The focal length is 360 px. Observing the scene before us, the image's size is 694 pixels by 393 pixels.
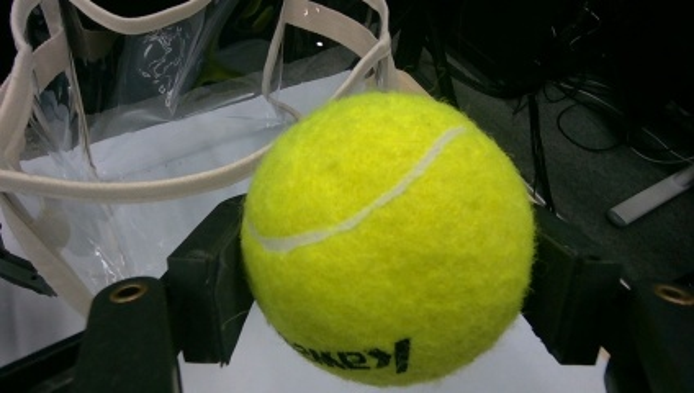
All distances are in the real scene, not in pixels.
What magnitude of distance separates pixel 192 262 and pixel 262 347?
26.3 centimetres

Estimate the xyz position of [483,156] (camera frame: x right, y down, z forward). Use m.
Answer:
(0.026, -0.007, 0.067)

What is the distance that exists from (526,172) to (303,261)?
1403mm

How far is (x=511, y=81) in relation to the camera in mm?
1510

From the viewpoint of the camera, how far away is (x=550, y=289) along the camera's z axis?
0.076 m

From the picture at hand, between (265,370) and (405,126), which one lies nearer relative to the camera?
(405,126)

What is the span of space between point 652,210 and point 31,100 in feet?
5.214

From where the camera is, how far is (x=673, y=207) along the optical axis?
124.7 cm

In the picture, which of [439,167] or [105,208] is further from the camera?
[105,208]

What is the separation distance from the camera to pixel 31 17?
0.225 meters

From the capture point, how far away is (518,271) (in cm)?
6.8

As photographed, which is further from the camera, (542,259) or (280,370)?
(280,370)

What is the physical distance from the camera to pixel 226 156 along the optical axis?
41.7 cm

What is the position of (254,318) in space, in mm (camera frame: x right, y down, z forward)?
(-81, 108, 313)

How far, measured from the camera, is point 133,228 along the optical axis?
354 millimetres

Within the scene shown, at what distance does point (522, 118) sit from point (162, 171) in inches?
56.94

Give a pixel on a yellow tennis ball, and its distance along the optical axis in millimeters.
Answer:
[390, 238], 60 millimeters

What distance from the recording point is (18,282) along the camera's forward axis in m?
0.234
